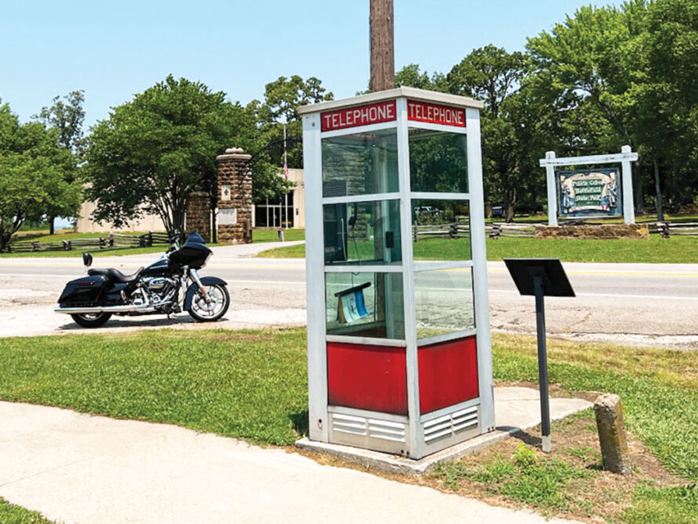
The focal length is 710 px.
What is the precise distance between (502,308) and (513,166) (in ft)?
188

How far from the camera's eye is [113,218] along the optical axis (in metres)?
40.2

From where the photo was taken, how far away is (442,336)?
15.7ft

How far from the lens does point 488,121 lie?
64902 mm

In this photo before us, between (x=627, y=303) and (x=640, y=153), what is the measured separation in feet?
154

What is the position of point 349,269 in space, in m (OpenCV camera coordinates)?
(0.01, 0.05, 4.85)

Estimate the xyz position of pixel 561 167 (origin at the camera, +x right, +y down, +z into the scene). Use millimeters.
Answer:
(19876, -8806, 66757)

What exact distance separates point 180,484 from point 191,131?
3537 centimetres

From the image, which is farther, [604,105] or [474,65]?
[474,65]

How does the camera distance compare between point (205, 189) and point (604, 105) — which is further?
point (604, 105)

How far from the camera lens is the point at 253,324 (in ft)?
38.6

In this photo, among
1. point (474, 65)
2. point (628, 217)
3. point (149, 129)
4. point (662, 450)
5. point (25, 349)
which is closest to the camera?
point (662, 450)

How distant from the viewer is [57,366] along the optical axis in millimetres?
8298

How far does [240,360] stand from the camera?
27.2 ft

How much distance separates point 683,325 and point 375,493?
7650 mm

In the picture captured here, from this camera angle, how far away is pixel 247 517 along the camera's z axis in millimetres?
3916

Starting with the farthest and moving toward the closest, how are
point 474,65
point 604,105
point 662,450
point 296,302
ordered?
point 474,65, point 604,105, point 296,302, point 662,450

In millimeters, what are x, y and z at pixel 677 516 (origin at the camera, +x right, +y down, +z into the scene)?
(1687, 1307, 3667)

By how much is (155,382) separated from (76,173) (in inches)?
2198

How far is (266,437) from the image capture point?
5334 mm

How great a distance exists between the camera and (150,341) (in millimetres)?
9937

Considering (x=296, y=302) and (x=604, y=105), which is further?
(x=604, y=105)

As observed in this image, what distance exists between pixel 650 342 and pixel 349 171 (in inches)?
238
